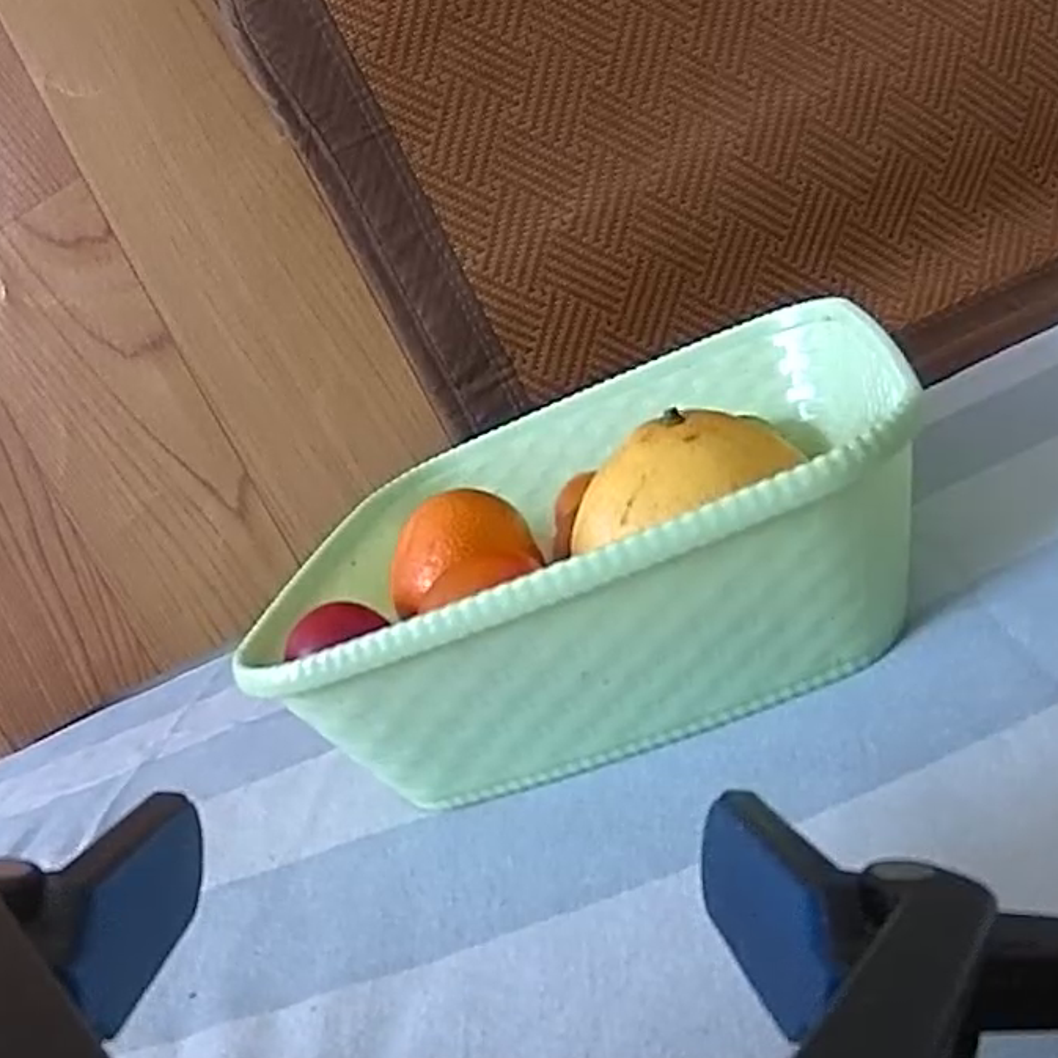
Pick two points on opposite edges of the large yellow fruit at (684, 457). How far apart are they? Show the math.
Physical span ~ 4.6 cm
Edge pixels: (579, 503), (766, 423)
Apparent span = sqrt((766 - 579)**2 + (503 - 423)**2) = 203 px
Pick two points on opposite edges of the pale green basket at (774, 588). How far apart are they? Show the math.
Physical span ~ 14.4 cm
Edge pixels: (291, 706), (910, 450)
Apparent span = sqrt((910 - 291)**2 + (706 - 450)**2) = 670 px
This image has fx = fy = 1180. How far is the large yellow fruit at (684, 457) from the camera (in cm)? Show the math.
Depth = focal length * physical span / apparent span = 1180 * 4.6 / 203 = 26.7 cm
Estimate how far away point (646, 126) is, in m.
0.46
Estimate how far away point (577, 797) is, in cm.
25.4
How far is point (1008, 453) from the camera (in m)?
0.30
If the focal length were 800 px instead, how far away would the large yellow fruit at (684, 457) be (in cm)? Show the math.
Depth = focal length * physical span / apparent span = 800 * 4.6 / 203 = 18.1 cm
